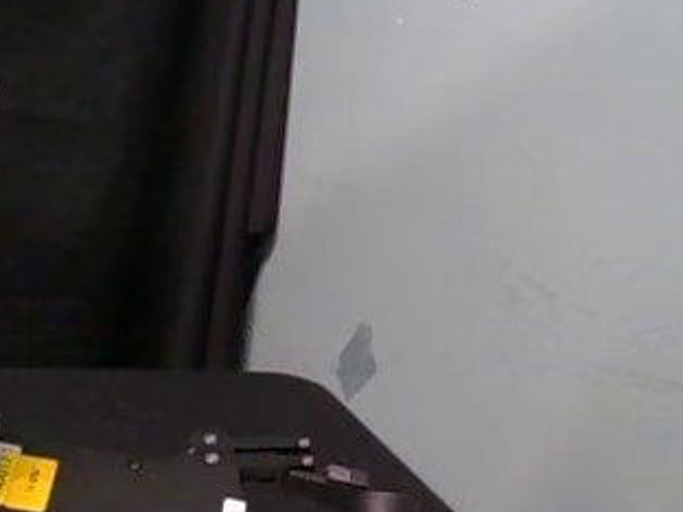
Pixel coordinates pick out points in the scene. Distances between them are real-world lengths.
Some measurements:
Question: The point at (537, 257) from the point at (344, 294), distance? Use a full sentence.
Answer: The direct distance between the point at (537, 257) and the point at (344, 294) works out to 27.4 cm.

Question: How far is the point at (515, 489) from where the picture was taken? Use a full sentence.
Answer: The point at (515, 489) appears at a camera distance of 58.4 cm.

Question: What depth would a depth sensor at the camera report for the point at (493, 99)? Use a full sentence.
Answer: The point at (493, 99) lies at roughly 66.0 cm from the camera.

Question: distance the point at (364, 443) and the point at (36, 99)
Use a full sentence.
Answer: A straight line from the point at (364, 443) to the point at (36, 99) would be 50.3 cm long.

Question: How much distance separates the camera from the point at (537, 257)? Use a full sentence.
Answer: Seen from the camera, the point at (537, 257) lies at a depth of 59.7 cm.

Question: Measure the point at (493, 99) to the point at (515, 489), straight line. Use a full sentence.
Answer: The estimated distance from the point at (515, 489) to the point at (493, 99) is 28.7 cm.

